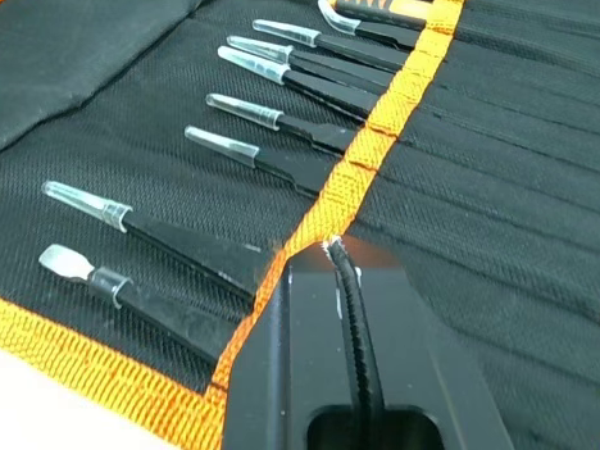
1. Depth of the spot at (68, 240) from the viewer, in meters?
Roughly 0.120 meters.
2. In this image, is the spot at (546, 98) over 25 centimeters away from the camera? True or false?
False.
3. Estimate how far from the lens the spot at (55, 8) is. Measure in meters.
0.170 meters from the camera.
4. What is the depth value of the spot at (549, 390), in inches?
3.8 inches.
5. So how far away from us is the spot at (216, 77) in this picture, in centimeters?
16.2 centimeters or so.
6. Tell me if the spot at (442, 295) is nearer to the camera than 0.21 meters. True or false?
True.
